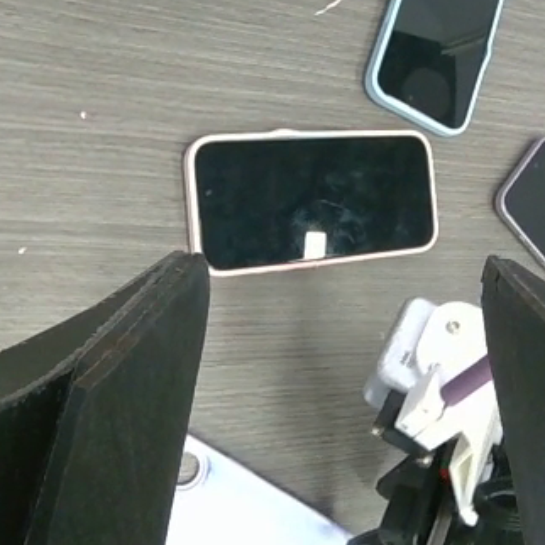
### Which way, up or down in the image, would the pink phone seen at (310, 200) have to slide to end up at the blue phone seen at (440, 16)? Return JSON.
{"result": "up"}

### Quick one: the pink phone seen at (310, 200) narrower than 150 millimetres? Return JSON.
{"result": true}

### Where the blue phone seen at (440, 16) is the reference, is the pink phone seen at (310, 200) right or left of it in the photo? Return JSON.
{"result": "left"}

